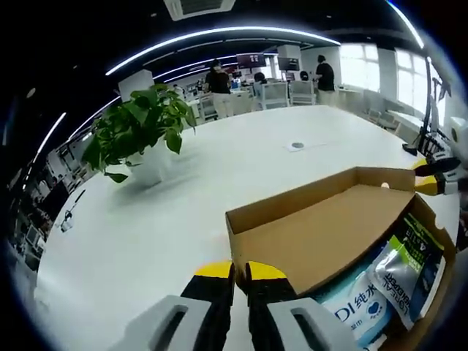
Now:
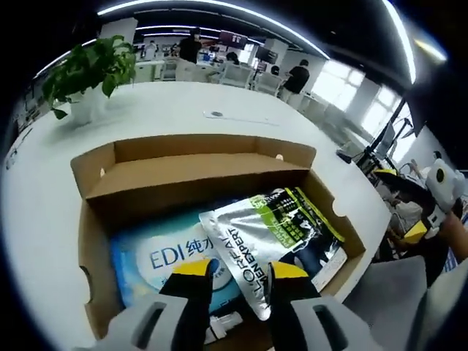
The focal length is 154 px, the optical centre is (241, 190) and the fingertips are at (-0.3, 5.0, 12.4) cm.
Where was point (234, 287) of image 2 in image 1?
[387, 317]
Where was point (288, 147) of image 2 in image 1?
[389, 173]
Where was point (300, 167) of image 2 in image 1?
[408, 193]
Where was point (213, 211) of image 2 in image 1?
[372, 265]
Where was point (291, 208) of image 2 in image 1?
[412, 236]
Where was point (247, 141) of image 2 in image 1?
[350, 175]
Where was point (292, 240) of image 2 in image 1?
[419, 265]
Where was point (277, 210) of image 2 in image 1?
[406, 242]
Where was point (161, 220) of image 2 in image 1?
[324, 289]
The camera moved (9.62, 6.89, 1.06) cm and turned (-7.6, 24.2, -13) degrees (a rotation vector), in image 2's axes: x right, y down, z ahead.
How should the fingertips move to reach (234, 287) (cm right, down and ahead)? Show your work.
In image 1: (387, 317)
Lens distortion: too large to triangulate
Depth by eye ≈ 13.0 cm
Right of the camera ≈ -0.7 cm
Down from the camera ≈ 9.4 cm
Offset = (right, down, depth) − fingertips = (-0.7, 9.4, 13.0) − (-0.3, 5.0, 12.4) = (-0.4, 4.4, 0.6) cm
Would closing now pinch that exact spot? no
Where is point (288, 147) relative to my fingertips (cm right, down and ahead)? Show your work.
In image 1: (389, 173)
Lens distortion: too large to triangulate
Depth by eye ≈ 26.8 cm
Right of the camera ≈ 8.7 cm
Down from the camera ≈ -8.0 cm
Offset = (right, down, depth) − fingertips = (8.7, -8.0, 26.8) − (-0.3, 5.0, 12.4) = (9.0, -13.0, 14.4) cm
Would closing now pinch that exact spot? no
